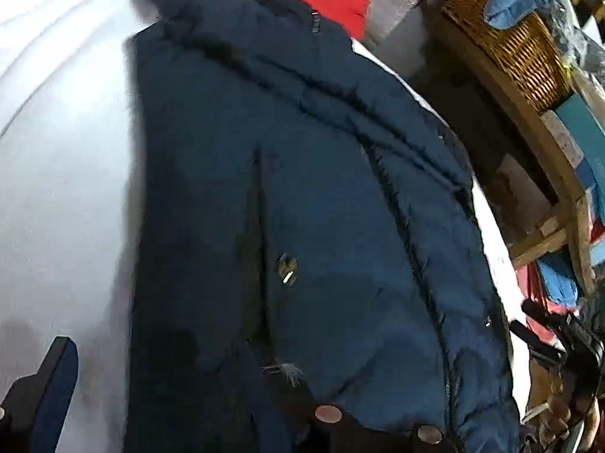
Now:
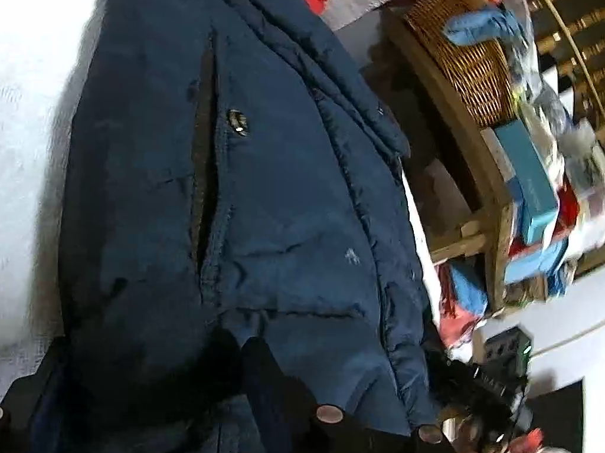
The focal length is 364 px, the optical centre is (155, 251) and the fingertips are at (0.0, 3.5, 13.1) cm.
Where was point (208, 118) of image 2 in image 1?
[258, 274]
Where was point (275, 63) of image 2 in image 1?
[326, 138]
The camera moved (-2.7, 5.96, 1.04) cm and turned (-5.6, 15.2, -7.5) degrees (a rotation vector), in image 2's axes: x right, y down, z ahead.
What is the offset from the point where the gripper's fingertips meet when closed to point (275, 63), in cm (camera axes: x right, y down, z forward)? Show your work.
Same point in image 1: (326, 138)
Lens distortion: too large to triangulate
Estimated depth ≈ 26.2 cm
Right of the camera ≈ 10.0 cm
Down from the camera ≈ -15.7 cm
Offset = (right, down, depth) - fingertips = (10.0, -15.7, 26.2) - (0.0, 3.5, 13.1) = (10.0, -19.2, 13.1) cm
Is that point where the fingertips would close? no
